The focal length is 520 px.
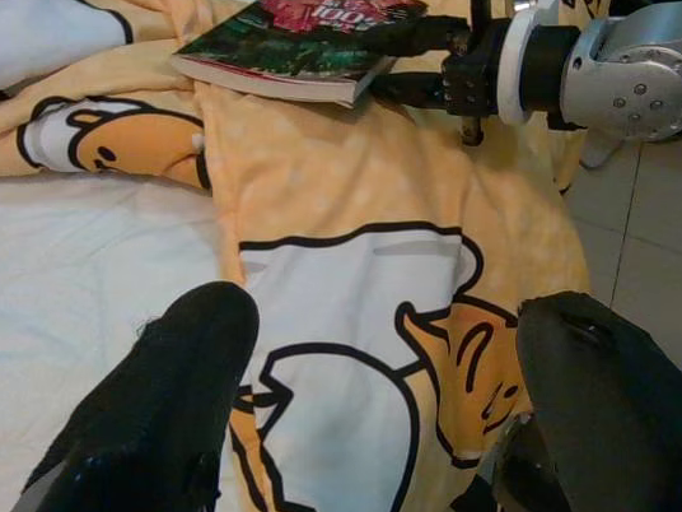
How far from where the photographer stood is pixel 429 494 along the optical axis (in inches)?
12.22

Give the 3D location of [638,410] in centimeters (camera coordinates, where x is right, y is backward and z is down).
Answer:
(3.8, -6.5, 2.0)

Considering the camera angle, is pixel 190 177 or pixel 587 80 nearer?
pixel 587 80

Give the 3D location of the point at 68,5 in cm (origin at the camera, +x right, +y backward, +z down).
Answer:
(-19.7, -37.6, -18.1)

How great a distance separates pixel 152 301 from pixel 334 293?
0.12 meters

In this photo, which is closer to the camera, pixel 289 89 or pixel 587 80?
pixel 587 80

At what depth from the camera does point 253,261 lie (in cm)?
31.3

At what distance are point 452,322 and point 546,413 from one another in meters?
0.26

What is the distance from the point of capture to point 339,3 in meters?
0.45

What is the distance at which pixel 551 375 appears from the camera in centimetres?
8.8

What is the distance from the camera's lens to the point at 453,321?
1.147 feet

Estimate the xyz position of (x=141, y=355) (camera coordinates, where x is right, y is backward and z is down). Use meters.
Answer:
(-0.028, -0.073, 0.014)

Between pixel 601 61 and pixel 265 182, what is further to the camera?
pixel 265 182

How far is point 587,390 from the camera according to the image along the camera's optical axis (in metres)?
0.08

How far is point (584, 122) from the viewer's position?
0.937 feet

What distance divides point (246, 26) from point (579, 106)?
0.26m

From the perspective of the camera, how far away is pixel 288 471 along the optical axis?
0.26 meters

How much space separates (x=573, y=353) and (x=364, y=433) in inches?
8.57

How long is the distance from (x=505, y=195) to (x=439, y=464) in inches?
7.48

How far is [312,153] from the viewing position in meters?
0.34

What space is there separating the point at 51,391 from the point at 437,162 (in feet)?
0.92
